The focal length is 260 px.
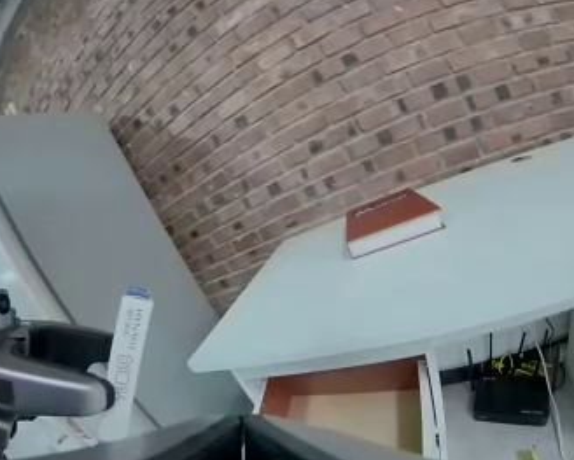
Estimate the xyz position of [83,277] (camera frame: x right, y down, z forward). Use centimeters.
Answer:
(-53.9, 10.3, 57.2)

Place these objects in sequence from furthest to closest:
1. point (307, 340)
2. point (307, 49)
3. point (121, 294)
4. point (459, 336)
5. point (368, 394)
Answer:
point (307, 49)
point (121, 294)
point (368, 394)
point (307, 340)
point (459, 336)

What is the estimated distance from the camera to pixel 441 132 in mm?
722

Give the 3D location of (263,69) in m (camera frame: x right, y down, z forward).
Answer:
(-0.060, -0.497, 0.785)

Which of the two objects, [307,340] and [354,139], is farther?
[354,139]

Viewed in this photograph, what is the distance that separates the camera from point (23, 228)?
469 millimetres

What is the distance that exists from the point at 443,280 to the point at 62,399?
0.39 meters

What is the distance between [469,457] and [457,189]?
2.544ft

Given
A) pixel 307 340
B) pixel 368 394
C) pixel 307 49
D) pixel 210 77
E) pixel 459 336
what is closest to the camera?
pixel 459 336

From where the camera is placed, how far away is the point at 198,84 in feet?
2.75

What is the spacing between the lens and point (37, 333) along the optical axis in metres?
0.16

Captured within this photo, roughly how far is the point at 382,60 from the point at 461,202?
0.46 m

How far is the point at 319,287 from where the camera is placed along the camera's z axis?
44.8 centimetres

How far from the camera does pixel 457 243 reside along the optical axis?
0.38m

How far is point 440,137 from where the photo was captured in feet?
2.39

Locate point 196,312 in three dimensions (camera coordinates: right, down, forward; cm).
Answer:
(-33.9, 30.4, 92.1)

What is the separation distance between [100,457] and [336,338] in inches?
11.27

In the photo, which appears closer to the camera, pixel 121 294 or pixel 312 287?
pixel 312 287

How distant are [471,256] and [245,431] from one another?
0.37 m

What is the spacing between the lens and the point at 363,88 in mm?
743

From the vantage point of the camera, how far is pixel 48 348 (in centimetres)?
16.4

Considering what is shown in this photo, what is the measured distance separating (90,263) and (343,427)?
0.75m
